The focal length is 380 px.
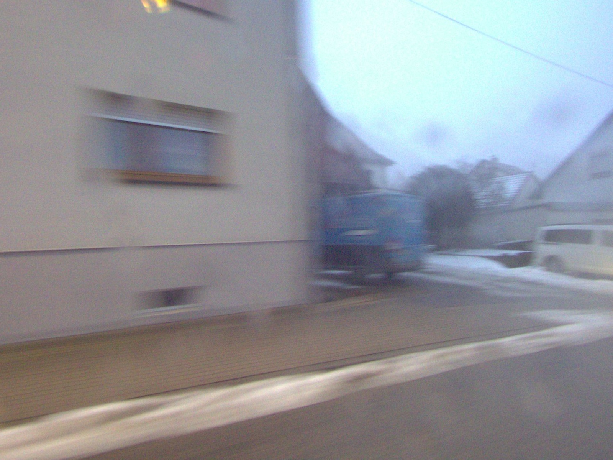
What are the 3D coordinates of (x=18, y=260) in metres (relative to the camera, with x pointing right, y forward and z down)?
(-3.55, 4.58, 0.36)

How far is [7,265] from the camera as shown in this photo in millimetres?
4522

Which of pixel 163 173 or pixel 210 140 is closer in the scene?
pixel 163 173

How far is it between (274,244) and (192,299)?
1.72 m

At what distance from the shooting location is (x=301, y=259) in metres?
7.05

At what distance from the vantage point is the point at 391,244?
9.27 meters

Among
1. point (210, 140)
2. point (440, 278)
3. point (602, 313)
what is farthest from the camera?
point (440, 278)

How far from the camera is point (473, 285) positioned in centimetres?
1012

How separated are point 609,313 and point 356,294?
4.68 metres

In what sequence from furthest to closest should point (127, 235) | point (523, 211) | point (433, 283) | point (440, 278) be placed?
1. point (523, 211)
2. point (440, 278)
3. point (433, 283)
4. point (127, 235)

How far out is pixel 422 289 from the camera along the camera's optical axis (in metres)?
9.15

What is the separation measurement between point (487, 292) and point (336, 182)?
9.87 meters

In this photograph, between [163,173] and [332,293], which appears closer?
[163,173]

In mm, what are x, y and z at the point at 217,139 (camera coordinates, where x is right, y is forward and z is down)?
(-1502, 6388, -1479)

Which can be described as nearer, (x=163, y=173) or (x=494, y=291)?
(x=163, y=173)

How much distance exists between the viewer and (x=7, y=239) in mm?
4518

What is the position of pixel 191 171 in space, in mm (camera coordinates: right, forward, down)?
(-1961, 6410, -966)

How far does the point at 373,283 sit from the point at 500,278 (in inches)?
166

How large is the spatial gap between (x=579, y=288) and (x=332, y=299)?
663cm

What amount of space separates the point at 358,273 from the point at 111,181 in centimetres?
637

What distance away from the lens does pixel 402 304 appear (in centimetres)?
722

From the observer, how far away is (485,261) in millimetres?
15036

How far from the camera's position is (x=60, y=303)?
4.82m
